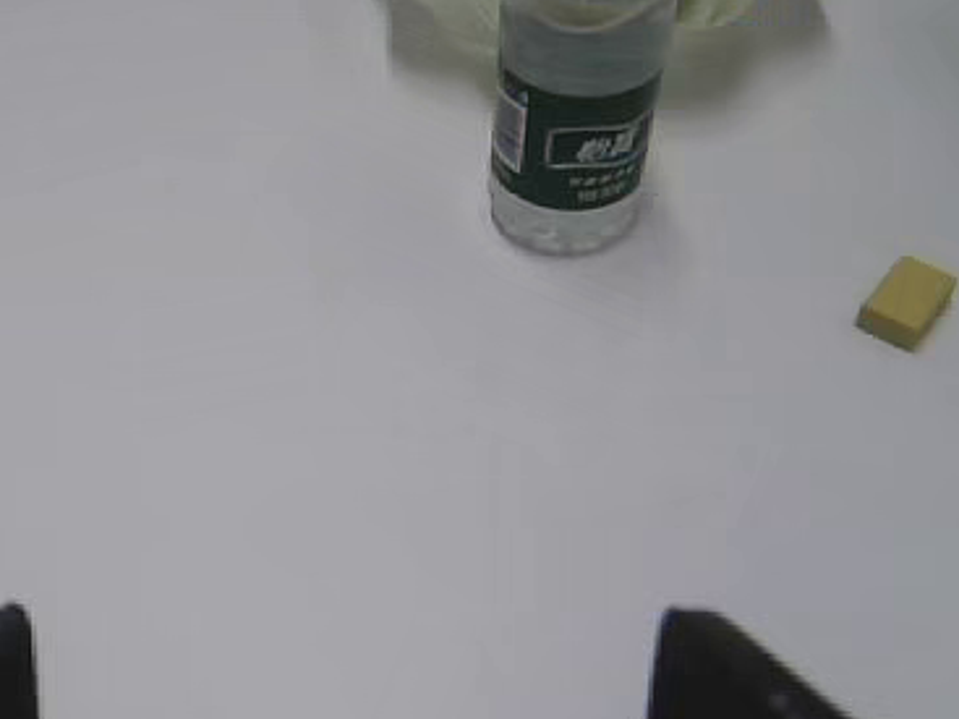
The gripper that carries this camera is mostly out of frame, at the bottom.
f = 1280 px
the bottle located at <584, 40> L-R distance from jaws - 9 cm to the right
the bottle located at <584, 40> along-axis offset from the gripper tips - 33 cm
